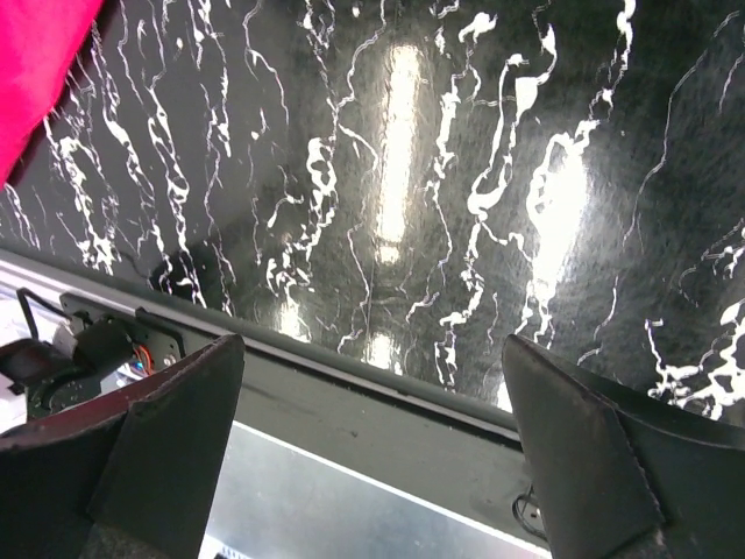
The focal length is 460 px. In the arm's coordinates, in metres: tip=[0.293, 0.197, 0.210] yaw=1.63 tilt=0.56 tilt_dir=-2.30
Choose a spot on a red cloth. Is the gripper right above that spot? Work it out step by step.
Red cloth: pixel (42, 32)
Going straight down, the gripper lands at: (492, 188)
Offset right in the image ≈ -0.395 m
Offset up in the image ≈ 0.102 m
Image right, in the arm's axes = (cos(yaw), sin(yaw)) = (cos(1.63), sin(1.63)) = (-0.059, 0.998)
Image up, in the arm's axes = (-sin(yaw), cos(yaw)) = (-0.998, -0.059)
Move = offset right * image right + offset up * image up = -0.395 * (-0.059, 0.998) + 0.102 * (-0.998, -0.059) = (-0.078, -0.400) m
Goal = tip + move = (0.293, 0.197) + (-0.078, -0.400) = (0.215, -0.203) m
Length of the move = sqrt((-0.078)^2 + (-0.400)^2) = 0.408 m
Lined up (within 0.02 m)? 0.408 >= 0.02, so no
